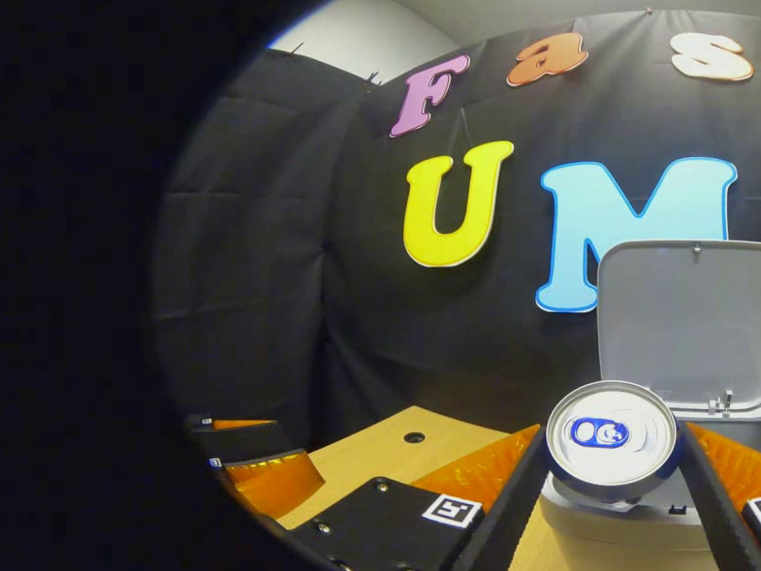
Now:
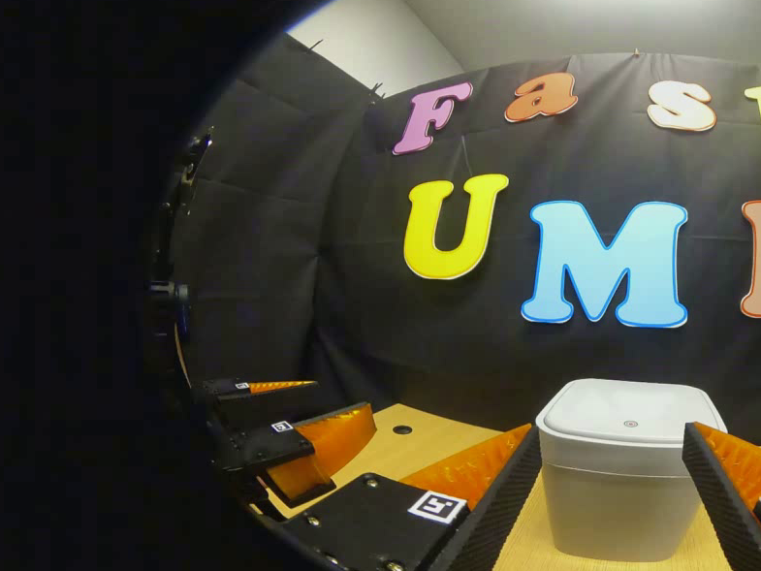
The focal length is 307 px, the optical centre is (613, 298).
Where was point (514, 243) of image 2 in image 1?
[524, 218]
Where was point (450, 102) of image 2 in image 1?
[447, 76]
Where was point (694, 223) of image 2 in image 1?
[746, 182]
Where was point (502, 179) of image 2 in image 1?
[506, 146]
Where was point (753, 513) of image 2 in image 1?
on the gripper
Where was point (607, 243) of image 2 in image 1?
[638, 210]
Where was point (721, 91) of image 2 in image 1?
[752, 43]
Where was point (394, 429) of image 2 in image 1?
[405, 437]
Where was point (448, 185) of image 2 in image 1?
[447, 160]
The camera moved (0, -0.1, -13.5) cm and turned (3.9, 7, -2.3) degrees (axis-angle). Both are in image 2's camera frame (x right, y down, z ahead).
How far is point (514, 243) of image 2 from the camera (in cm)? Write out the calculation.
Match in image 1: (524, 218)
Lens distortion: too large to triangulate
Depth ≈ 66.0 cm
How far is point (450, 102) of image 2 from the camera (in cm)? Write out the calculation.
Match in image 1: (447, 76)
Lens distortion: too large to triangulate
Depth ≈ 70.2 cm
